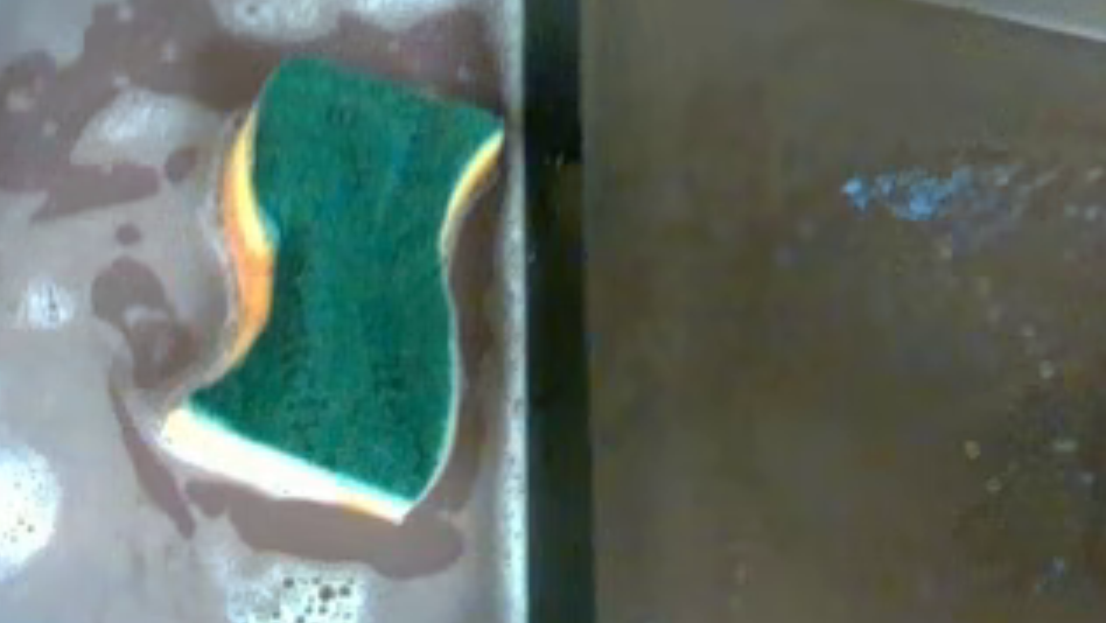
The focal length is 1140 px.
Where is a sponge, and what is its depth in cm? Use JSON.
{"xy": [316, 418], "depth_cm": 28.6}
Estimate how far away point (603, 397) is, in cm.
33.8
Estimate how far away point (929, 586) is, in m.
0.342
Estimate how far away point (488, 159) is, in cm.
32.2
